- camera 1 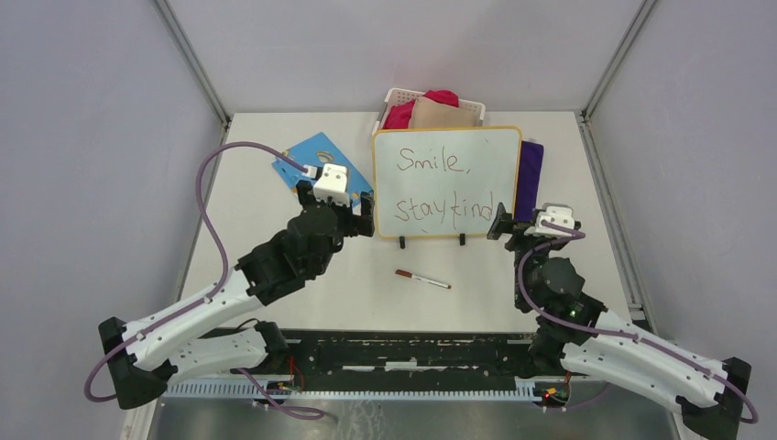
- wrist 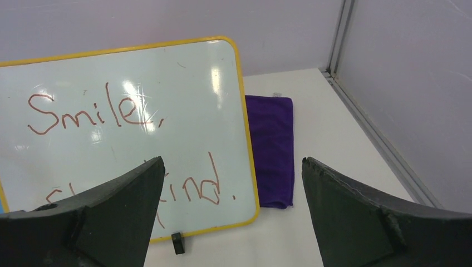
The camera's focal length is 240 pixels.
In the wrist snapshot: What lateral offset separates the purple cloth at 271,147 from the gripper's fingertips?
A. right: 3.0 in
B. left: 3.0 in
A
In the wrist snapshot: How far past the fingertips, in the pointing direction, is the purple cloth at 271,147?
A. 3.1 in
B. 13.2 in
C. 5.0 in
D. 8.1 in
D
